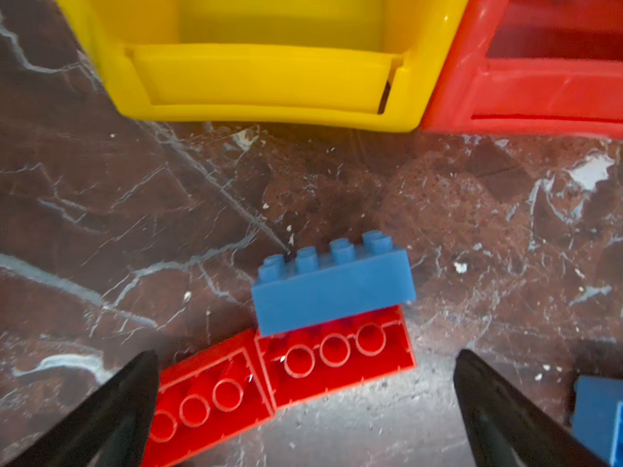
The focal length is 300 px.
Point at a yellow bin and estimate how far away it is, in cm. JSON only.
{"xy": [225, 27], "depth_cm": 14.5}
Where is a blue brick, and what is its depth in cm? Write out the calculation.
Pixel: (314, 290)
Edge pixels: (253, 299), (408, 261)
Size in the image = sqrt((408 - 253)**2 + (299 - 261)**2) = 160 px
Actual size ~ 6.3 cm
Distance = focal length * actual size / size in the image = 300 * 6.3 / 160 = 11.8 cm
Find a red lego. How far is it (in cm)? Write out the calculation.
Pixel: (361, 345)
Edge pixels: (264, 373), (407, 334)
Size in the image = sqrt((407 - 264)**2 + (373 - 334)**2) = 148 px
Actual size ~ 6.4 cm
Distance = focal length * actual size / size in the image = 300 * 6.4 / 148 = 13.0 cm
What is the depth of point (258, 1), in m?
0.14
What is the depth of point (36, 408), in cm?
15.3
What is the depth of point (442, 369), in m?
0.15
